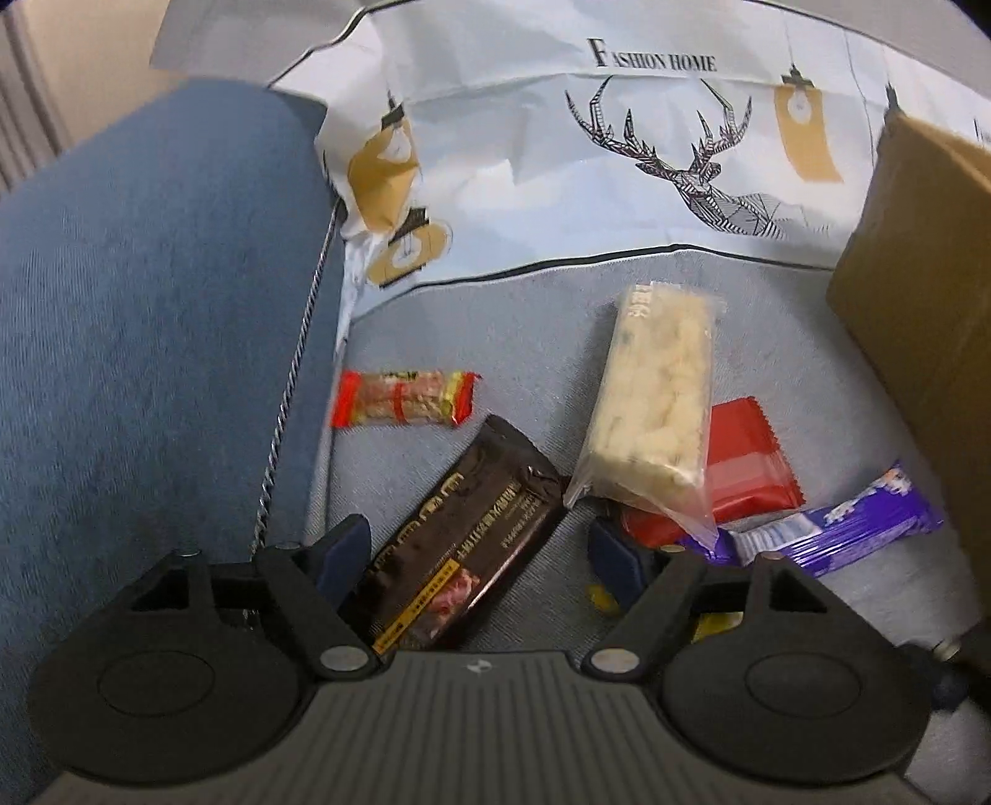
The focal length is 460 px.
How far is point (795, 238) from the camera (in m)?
0.25
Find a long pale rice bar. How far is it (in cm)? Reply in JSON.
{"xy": [656, 396], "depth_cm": 15.3}
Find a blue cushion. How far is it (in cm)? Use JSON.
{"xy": [155, 309], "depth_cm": 10.6}
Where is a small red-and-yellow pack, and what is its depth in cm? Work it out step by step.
Pixel: (403, 406)
Edge pixels: (404, 424), (405, 371)
Span in the image = √((405 - 404)² + (424 - 371)²) = 53 px
Physical span ≈ 2.5 cm
Depth = focal length × physical span / span in the image = 460 × 2.5 / 53 = 21.7 cm
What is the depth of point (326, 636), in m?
0.07
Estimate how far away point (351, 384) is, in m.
0.22
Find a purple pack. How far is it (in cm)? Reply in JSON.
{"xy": [835, 527], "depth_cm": 12.5}
